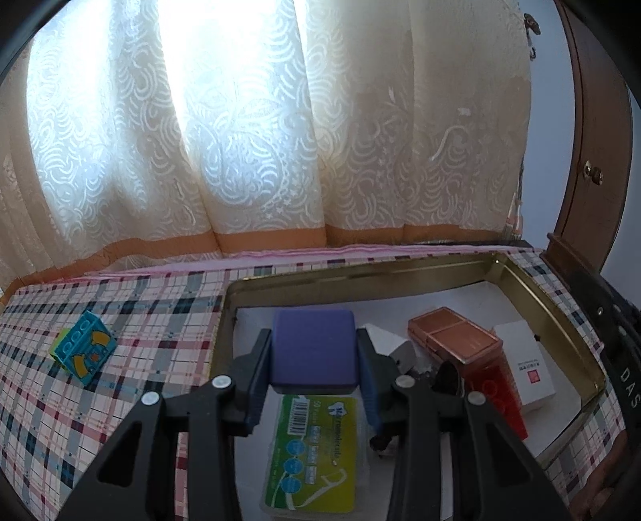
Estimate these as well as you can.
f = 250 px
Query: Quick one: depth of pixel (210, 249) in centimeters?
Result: 30.7 centimetres
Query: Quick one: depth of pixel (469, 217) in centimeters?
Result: 30.7 centimetres
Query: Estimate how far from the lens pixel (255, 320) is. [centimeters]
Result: 20.2 centimetres
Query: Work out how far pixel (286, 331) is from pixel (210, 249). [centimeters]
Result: 24.1 centimetres
